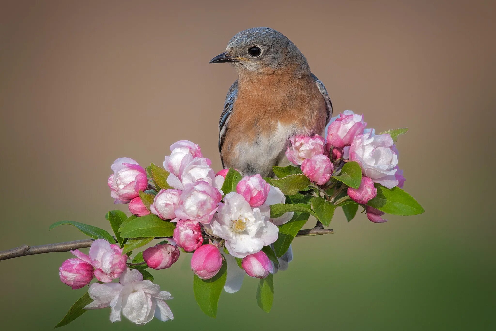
- the flower cluster at <230, 217> camera depth: 15 in
- distance between the serrated leaf at <87, 230> and the pink blossom at <376, 158>: 7 in
- the flower cluster at <230, 217> major axis length: 8 in
